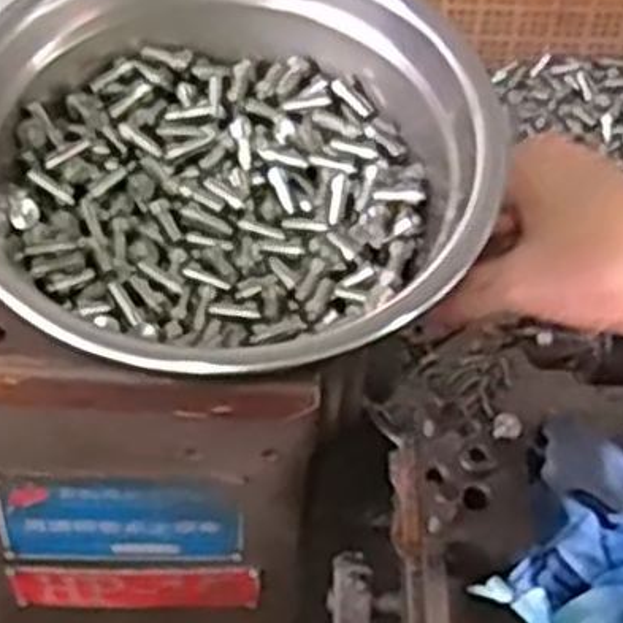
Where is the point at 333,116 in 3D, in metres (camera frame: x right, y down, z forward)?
(0.007, -0.067, 0.419)

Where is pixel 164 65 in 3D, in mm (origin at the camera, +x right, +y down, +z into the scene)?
(-53, -87, 426)

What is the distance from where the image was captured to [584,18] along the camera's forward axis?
0.754m

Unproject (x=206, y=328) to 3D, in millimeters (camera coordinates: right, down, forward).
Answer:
(-35, 6, 388)

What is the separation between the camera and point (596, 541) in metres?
0.414

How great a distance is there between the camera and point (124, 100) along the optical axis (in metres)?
0.415

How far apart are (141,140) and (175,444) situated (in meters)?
0.112

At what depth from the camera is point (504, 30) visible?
2.497ft

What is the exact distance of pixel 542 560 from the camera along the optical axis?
41.7 centimetres

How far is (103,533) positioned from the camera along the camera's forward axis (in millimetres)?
475

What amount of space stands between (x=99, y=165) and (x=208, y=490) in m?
0.135

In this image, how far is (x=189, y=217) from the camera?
40.2 centimetres

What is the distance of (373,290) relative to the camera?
38.4 centimetres

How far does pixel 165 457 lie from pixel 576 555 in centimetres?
15.4

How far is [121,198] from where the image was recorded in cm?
40.2
